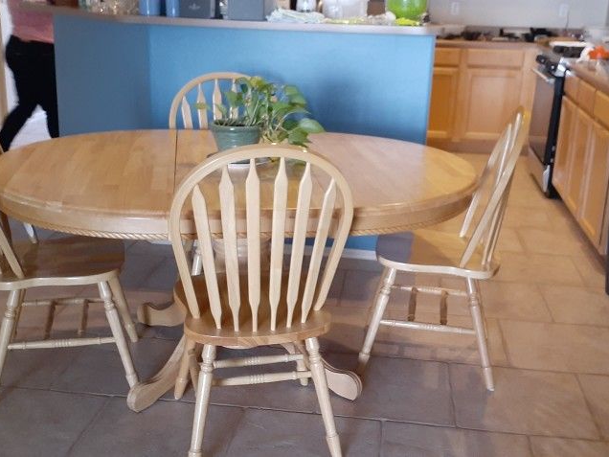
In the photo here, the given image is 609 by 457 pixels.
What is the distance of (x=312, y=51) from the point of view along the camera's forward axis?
3.10m

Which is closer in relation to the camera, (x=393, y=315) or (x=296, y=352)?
(x=296, y=352)

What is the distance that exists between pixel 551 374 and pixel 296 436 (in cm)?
89

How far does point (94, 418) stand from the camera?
81.4 inches

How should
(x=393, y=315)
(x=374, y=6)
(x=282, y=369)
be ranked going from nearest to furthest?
(x=282, y=369) < (x=393, y=315) < (x=374, y=6)

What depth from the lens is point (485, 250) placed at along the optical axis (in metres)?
2.19

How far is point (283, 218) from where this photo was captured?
1607mm

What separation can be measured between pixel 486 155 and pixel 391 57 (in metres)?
2.75

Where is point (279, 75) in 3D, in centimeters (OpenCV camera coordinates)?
(-11, -64, 315)

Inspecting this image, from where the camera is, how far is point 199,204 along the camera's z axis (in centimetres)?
157

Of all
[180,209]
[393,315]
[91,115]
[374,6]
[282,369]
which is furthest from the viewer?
[374,6]

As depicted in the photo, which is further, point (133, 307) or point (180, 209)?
point (133, 307)

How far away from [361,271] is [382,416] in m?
1.14

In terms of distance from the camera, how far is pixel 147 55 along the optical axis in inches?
125

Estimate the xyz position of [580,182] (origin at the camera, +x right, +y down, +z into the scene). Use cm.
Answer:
(136, -23, 370)

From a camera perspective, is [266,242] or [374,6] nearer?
[266,242]

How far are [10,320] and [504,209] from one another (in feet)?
4.68

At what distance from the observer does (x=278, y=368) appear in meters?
2.36

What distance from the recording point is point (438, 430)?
2.06 meters

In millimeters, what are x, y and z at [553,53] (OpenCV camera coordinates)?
(1551, -1089, 4674)

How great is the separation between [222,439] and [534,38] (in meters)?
4.47

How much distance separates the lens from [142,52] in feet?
10.5

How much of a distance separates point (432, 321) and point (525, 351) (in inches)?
14.1
